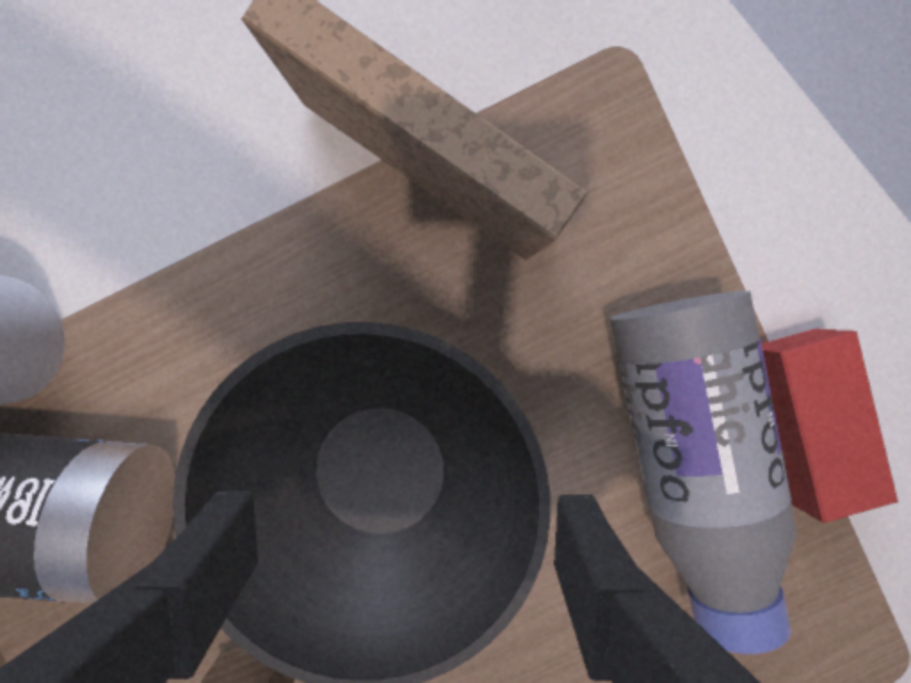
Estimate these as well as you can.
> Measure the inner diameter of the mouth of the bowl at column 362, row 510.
0.107 m
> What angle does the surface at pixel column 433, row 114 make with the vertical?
90 deg
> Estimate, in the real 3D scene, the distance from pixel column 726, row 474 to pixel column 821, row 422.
0.049 m
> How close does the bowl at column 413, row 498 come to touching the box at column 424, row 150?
0.039 m
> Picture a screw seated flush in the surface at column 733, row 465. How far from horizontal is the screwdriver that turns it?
86 deg
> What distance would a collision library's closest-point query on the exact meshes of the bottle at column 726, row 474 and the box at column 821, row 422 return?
0.009 m
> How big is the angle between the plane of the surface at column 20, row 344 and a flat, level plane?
89 deg
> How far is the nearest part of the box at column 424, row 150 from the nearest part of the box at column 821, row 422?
0.088 m
